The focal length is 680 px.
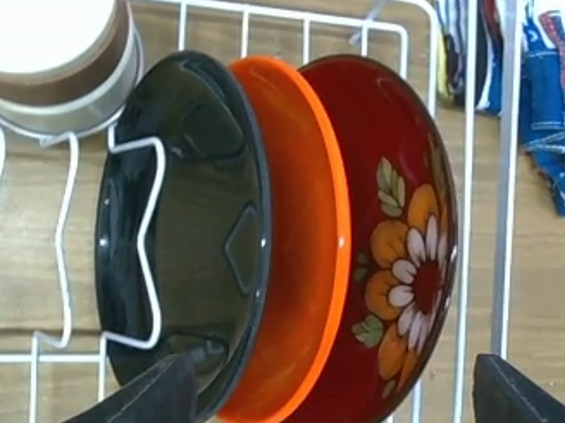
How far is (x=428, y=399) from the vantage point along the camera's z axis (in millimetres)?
363

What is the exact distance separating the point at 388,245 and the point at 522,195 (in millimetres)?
158

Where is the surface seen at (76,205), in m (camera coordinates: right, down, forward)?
(-0.099, -0.002, 0.343)

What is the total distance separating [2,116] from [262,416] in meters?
0.166

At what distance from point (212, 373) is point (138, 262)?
0.218 feet

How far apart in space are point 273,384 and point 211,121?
0.320 ft

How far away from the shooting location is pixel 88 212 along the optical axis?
344 mm

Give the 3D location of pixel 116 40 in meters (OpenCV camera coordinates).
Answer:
(-0.058, -0.060, 0.255)

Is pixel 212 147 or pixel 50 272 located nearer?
pixel 212 147

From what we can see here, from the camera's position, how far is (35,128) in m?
0.301

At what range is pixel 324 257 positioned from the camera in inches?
8.81

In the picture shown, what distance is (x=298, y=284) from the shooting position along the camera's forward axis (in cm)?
23.4

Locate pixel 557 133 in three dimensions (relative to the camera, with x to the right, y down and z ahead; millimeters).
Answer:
(146, -42, 350)

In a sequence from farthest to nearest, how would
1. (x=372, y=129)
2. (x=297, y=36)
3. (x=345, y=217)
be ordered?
(x=297, y=36) > (x=372, y=129) > (x=345, y=217)

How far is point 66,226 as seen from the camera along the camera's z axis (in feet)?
1.123

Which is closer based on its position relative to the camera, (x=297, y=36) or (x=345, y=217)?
(x=345, y=217)

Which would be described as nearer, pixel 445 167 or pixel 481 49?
pixel 445 167

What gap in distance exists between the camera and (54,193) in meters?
0.342

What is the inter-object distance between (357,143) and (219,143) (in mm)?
57

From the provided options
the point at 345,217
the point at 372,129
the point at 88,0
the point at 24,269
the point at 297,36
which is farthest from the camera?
the point at 297,36

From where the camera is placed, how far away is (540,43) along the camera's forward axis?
341 mm

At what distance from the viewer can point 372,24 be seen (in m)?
0.361

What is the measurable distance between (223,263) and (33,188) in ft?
0.481
